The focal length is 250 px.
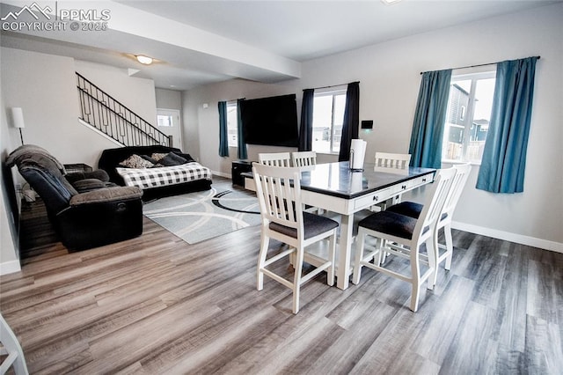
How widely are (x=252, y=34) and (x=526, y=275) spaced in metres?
4.29

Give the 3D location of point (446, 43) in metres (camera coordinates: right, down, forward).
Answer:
(2.20, -1.92, 3.36)

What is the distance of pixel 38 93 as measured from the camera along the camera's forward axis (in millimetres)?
4723

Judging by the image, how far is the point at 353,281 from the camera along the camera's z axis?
2.17 m

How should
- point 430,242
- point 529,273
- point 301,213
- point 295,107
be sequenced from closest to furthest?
point 301,213
point 430,242
point 529,273
point 295,107

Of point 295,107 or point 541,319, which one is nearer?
point 541,319

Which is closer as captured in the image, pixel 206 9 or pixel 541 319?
pixel 541 319

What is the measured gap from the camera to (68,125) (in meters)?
5.10

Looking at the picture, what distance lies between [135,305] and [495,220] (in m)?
4.11

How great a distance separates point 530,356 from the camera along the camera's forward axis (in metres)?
1.49

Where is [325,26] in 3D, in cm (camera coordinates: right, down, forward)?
(60, -215, 337)

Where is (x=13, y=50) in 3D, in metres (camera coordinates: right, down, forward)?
(-4.71, -2.40, 4.42)

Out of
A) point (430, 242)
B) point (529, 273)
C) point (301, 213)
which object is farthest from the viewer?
point (529, 273)

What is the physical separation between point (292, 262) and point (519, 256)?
2.50 meters

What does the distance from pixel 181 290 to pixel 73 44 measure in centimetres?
463

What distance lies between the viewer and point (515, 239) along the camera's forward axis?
10.2 feet

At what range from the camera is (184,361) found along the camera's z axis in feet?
4.66

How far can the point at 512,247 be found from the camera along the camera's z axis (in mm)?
2967

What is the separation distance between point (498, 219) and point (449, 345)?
2.48 m

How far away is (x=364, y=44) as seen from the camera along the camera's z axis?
3.98m

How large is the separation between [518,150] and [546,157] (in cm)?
27

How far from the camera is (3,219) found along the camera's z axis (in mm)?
2102

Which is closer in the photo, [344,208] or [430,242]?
[344,208]
